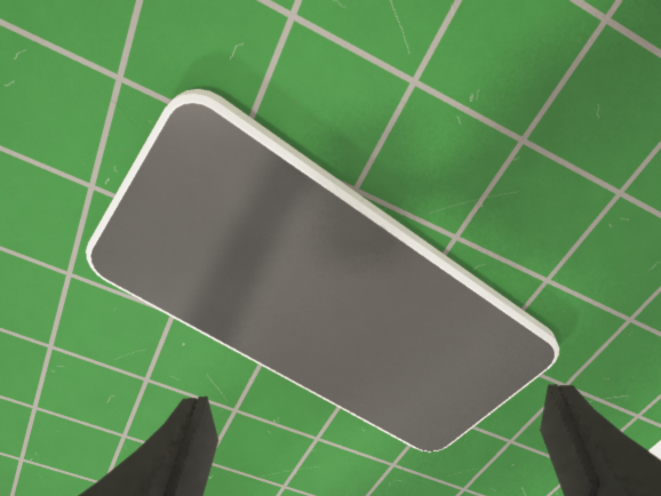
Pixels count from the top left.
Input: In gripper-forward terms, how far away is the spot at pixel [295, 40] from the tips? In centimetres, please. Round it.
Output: 8 centimetres or so.
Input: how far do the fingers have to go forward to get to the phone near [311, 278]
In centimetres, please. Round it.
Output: Estimated 8 centimetres.
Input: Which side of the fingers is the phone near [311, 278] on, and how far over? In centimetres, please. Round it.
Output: Probably 2 centimetres to the left.
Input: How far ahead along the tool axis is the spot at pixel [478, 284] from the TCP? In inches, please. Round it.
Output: Roughly 3 inches.
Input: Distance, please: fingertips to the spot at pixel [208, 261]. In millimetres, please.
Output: About 96 millimetres.
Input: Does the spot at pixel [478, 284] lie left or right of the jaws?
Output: Right, judging by the image.
